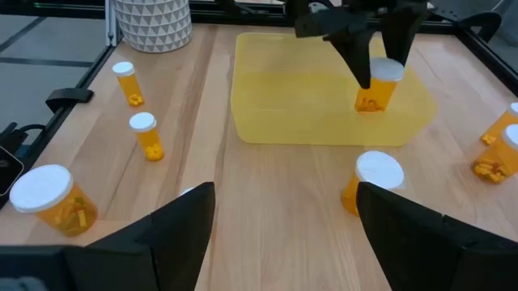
1. Along the approach vector, what's the offset from the TCP to the small medicine bottle at column 372, row 90, in mm? No need to be exact.
Looking down the gripper's axis, the fingertips are behind the small medicine bottle at column 372, row 90 by 228 millimetres.
2. Report the small medicine bottle at column 372, row 90's offset above or below the gripper's aim line in the end effector's frame. Answer in mm. No need to be exact.
In the wrist camera image, the vertical offset of the small medicine bottle at column 372, row 90 from the gripper's pointing line is 9 millimetres up.
3. Which way must you shift to be aligned with the small medicine bottle at column 372, row 90: left or right?
To grasp the small medicine bottle at column 372, row 90, the jaws have to slide right.
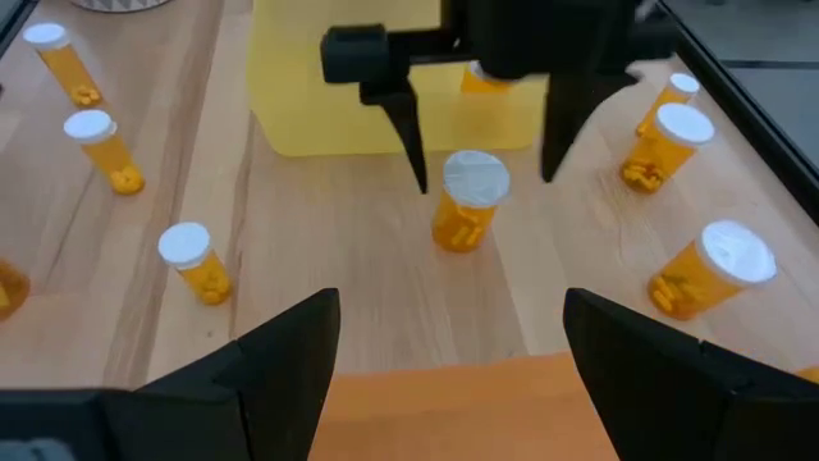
4. Along the approach vector, what's the offset from the TCP to the orange tray at column 448, row 389, in mm? No need to be exact.
Looking down the gripper's axis, the fingertips are behind the orange tray at column 448, row 389 by 107 millimetres.
5. Report the orange tray at column 448, row 389's offset above or below the gripper's aim line in the end effector's frame. Answer in mm. No need to be exact.
In the wrist camera image, the vertical offset of the orange tray at column 448, row 389 from the gripper's pointing line is 122 millimetres down.
6. Which way must you shift to be aligned with the small amber medicine bottle at column 470, row 202: left or right?
To grasp the small amber medicine bottle at column 470, row 202, the jaws have to slide right.
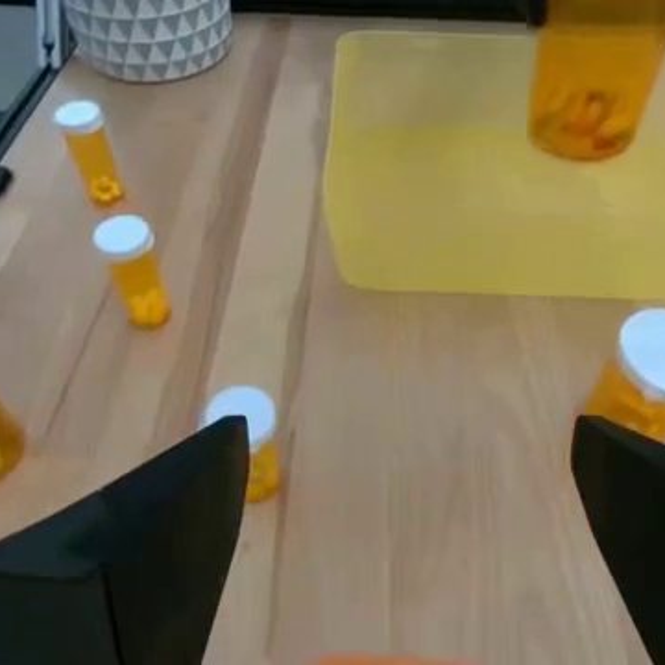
7. Along the approach vector, what's the offset from the TCP to the yellow bin at column 553, row 185, in mm? No need to be exact.
Looking down the gripper's axis, the fingertips are behind the yellow bin at column 553, row 185 by 322 millimetres.
8. Report the yellow bin at column 553, row 185's offset above or below the gripper's aim line in the end effector's frame. Answer in mm. No need to be exact.
In the wrist camera image, the vertical offset of the yellow bin at column 553, row 185 from the gripper's pointing line is 9 millimetres up.
9. Which way must you shift to be aligned with the yellow bin at column 553, row 185: left or right?
To grasp the yellow bin at column 553, row 185, the jaws have to slide right.
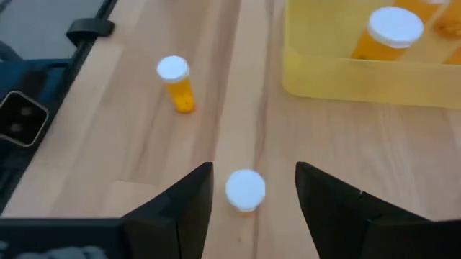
10. Along the approach vector, what's the offset from the TCP to the white-capped amber plastic bottle, in mm? No need to be exact.
Looking down the gripper's axis, the fingertips are behind the white-capped amber plastic bottle by 33 millimetres.
11. Report the white-capped amber plastic bottle's offset above or below the gripper's aim line in the end effector's frame. Answer in mm. No need to be exact.
In the wrist camera image, the vertical offset of the white-capped amber plastic bottle from the gripper's pointing line is 35 millimetres down.
